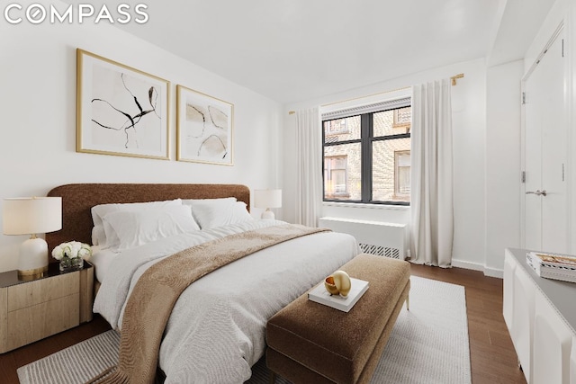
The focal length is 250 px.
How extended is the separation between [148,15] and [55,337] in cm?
275

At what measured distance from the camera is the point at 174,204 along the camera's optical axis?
2.63 m

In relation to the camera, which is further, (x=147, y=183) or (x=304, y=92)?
(x=304, y=92)

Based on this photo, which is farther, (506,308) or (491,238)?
(491,238)

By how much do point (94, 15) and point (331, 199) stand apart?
12.4 ft

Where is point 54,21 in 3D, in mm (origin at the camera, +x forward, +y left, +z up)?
(2139, 1966, 1440)

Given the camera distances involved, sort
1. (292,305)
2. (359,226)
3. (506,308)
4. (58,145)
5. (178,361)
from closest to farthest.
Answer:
(178,361) → (292,305) → (506,308) → (58,145) → (359,226)

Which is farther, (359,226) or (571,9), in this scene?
(359,226)

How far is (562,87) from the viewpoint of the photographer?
1.83m

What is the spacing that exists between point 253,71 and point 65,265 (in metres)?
2.95

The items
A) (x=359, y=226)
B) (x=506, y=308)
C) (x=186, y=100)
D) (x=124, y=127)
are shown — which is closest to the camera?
(x=506, y=308)

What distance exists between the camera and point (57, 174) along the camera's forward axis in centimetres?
217

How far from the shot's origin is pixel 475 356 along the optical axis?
1.63m

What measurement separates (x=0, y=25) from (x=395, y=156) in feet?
14.2

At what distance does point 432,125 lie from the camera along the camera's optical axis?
3352 millimetres

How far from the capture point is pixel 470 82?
3.17 m

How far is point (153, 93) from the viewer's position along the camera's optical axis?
2799 millimetres

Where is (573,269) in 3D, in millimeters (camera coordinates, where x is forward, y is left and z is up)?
(1098, -1235, -334)

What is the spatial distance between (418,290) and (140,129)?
335cm

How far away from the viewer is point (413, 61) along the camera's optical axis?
3.18 m

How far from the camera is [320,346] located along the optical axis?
3.60ft

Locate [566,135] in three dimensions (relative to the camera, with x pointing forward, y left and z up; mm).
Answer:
(1771, -1941, 395)

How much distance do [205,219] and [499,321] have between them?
276 centimetres
